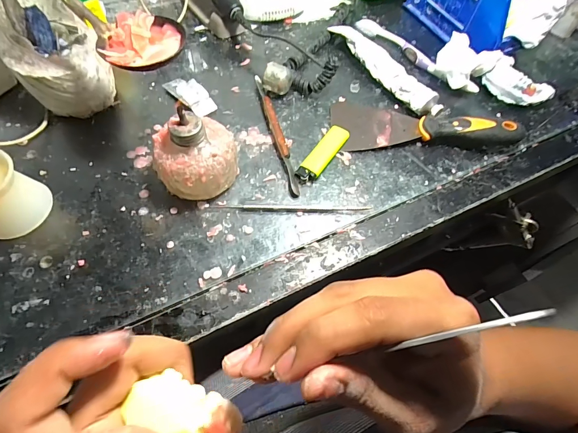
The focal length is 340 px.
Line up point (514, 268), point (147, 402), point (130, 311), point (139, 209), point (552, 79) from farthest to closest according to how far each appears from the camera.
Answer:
point (514, 268) > point (552, 79) > point (139, 209) > point (130, 311) > point (147, 402)

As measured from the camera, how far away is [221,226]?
0.319 m

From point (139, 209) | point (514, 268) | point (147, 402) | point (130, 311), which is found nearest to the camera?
point (147, 402)

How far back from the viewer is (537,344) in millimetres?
268

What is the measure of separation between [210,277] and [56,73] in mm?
240

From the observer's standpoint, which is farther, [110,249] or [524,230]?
[524,230]

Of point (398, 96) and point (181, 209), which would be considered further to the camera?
point (398, 96)

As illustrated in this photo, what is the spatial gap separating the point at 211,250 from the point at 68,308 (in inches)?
4.82

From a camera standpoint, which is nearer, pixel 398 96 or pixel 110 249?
pixel 110 249

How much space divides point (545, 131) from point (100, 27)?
478 millimetres

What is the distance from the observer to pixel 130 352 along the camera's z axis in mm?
155

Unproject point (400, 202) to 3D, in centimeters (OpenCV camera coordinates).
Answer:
(11.4, -1.4, 34.5)

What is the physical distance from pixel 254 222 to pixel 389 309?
200mm

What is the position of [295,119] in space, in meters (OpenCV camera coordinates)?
(0.008, -0.112, 0.391)

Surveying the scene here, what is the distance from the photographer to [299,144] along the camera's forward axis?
37.2 cm

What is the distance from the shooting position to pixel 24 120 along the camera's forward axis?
0.366 meters

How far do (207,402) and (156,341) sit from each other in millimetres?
38

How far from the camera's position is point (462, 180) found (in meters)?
0.363

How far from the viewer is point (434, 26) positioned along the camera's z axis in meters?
0.477

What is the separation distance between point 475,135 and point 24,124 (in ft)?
1.589

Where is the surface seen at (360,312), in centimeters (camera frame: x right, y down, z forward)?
(3.0, 4.1, 14.3)

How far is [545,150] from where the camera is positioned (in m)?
0.388

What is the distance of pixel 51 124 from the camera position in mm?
364
